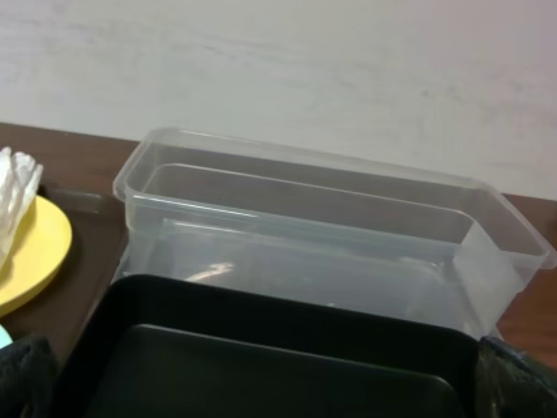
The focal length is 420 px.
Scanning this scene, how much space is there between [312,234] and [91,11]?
1.393ft

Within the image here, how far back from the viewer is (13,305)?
0.283 meters

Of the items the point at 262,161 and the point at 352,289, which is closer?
the point at 352,289

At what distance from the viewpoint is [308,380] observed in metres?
0.293

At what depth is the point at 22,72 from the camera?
0.535 m

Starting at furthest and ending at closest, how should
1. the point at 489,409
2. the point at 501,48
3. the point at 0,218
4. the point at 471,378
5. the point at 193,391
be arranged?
the point at 501,48 → the point at 0,218 → the point at 471,378 → the point at 193,391 → the point at 489,409

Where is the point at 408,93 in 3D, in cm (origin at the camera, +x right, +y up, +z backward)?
(17.7, 15.7, -58.7)

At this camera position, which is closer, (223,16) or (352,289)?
(352,289)

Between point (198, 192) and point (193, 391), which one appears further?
point (198, 192)

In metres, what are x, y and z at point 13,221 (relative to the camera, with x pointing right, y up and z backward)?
(-0.222, -0.010, -0.342)

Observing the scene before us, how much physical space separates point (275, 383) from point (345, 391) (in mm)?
49

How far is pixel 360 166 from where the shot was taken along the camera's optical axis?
39.5 centimetres

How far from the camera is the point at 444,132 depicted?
619 millimetres

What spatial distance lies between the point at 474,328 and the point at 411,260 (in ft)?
0.365

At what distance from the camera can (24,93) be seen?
1.799ft

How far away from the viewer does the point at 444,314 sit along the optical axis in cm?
33.6

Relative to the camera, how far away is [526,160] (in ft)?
2.133

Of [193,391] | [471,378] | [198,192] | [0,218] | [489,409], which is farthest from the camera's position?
[198,192]

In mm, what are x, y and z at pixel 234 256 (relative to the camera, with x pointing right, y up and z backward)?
(-32, -34, -301)

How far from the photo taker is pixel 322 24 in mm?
536

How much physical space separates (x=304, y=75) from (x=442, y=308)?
35.7 centimetres

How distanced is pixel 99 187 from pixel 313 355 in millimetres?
305

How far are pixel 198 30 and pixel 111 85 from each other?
0.451 feet
